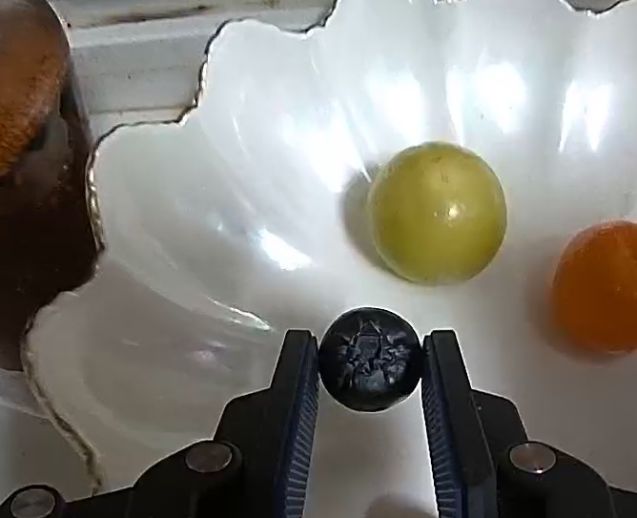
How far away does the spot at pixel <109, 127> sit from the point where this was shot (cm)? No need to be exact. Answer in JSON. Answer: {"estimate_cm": 28}
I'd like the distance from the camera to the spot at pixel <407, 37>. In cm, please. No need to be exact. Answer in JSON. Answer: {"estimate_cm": 22}
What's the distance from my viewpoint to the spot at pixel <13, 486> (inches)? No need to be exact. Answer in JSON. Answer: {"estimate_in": 7}
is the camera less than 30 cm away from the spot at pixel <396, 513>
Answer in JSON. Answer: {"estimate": true}
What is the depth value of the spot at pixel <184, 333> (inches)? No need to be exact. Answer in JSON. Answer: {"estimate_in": 7}
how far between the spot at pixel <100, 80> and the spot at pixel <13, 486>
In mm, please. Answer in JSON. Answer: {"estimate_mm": 187}
